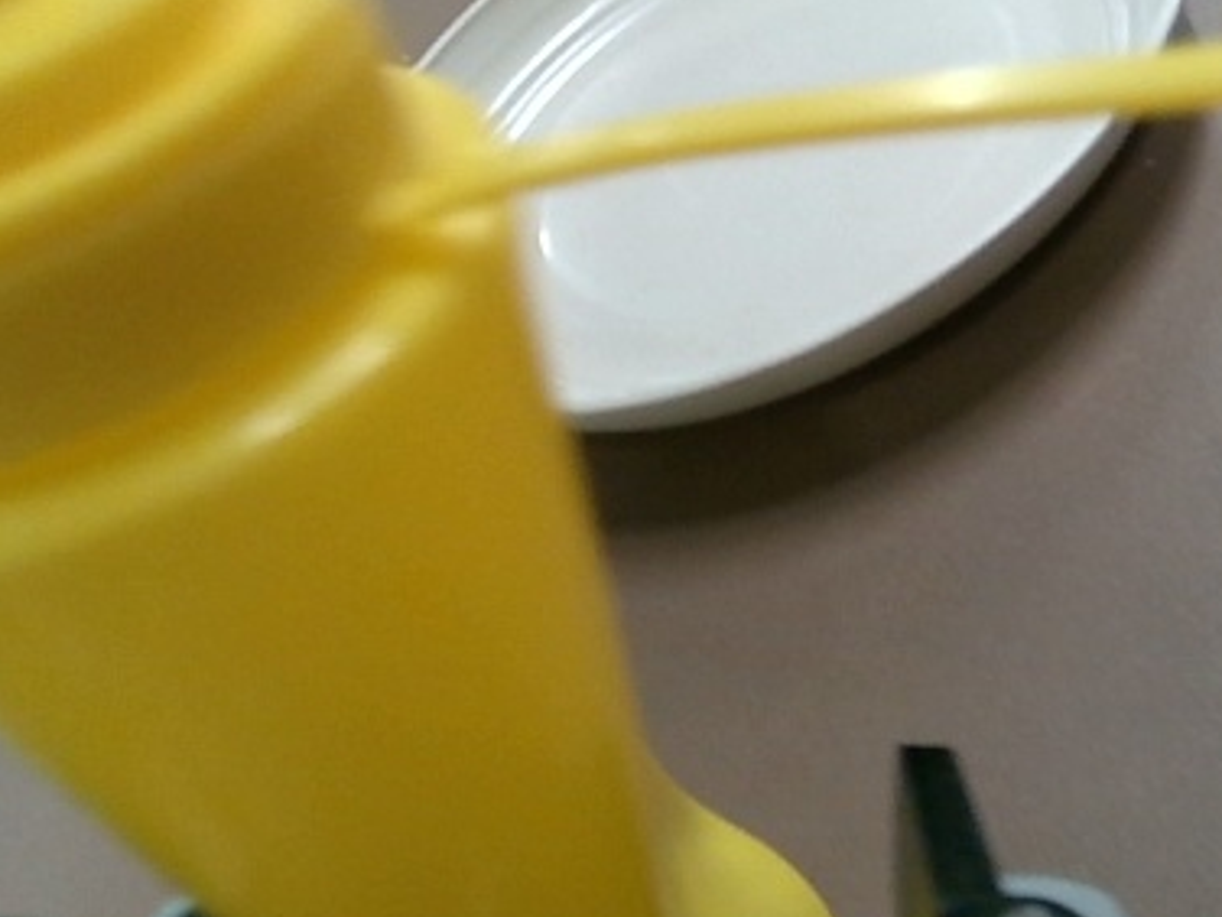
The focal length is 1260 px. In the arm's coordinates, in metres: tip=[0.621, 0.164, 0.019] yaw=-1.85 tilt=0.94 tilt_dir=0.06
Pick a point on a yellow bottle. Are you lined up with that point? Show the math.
Yellow bottle: pixel (177, 453)
Where the gripper would land if lowered vertically: (679, 805)
Gap right in the picture ≈ 0.028 m, after correcting for the viewing angle (in raw pixels, the point is left of the landing spot)
Gap up in the picture ≈ -0.027 m, after correcting for the viewing angle (in raw pixels, the point is above the landing spot)
Picture right, in the arm's axes = (cos(yaw), sin(yaw)) = (cos(-1.85), sin(-1.85)) = (-0.276, -0.961)
Picture up, in the arm's axes = (-sin(yaw), cos(yaw)) = (0.961, -0.276)
Move = gap right · picture right + gap up · picture up = 0.028 · (-0.276, -0.961) + (-0.027) · (0.961, -0.276) = (-0.034, -0.019) m
New position = tip + move = (0.621, 0.164) + (-0.034, -0.019) = (0.587, 0.145) m
Length of the move = √((-0.034)² + (-0.019)²) = 0.039 m
Lined up (within 0.02 m)? 0.039 ≥ 0.02, so no
